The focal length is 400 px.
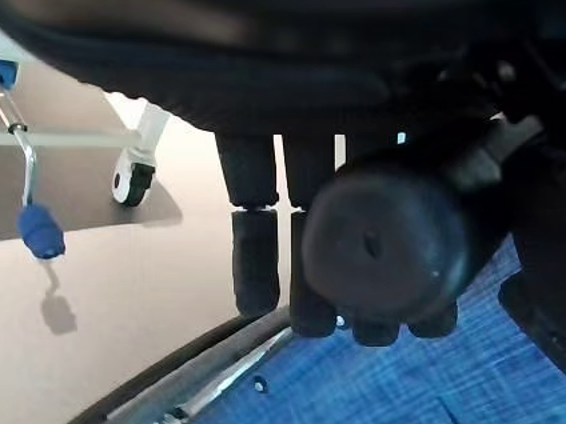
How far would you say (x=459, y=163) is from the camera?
0.068m

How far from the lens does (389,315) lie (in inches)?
2.65

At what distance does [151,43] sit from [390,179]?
0.124 feet

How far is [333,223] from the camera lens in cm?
7.3

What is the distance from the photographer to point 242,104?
0.242 ft

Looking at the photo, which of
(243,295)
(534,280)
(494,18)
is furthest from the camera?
(243,295)

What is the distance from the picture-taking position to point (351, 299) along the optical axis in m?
0.071

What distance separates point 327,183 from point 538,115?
1.43 inches

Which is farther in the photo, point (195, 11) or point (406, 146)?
point (406, 146)

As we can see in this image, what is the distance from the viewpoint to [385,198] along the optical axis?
0.065 meters

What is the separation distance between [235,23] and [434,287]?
4.5 centimetres

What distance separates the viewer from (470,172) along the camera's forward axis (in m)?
0.067

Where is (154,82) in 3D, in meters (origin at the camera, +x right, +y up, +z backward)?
(-0.018, 0.019, -0.067)

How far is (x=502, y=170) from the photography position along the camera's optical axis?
0.229ft

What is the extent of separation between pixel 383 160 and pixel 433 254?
0.020 meters

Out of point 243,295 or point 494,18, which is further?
point 243,295

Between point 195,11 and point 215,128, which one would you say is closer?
point 195,11

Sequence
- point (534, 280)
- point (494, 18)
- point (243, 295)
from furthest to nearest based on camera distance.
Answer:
point (243, 295)
point (534, 280)
point (494, 18)

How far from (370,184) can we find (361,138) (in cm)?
2.7

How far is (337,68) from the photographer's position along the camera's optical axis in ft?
0.196

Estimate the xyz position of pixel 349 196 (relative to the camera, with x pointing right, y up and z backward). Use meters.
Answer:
(0.011, 0.003, -0.070)

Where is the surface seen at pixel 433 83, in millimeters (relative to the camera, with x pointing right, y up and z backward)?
(24, 20, -65)

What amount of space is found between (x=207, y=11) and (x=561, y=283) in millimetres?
68
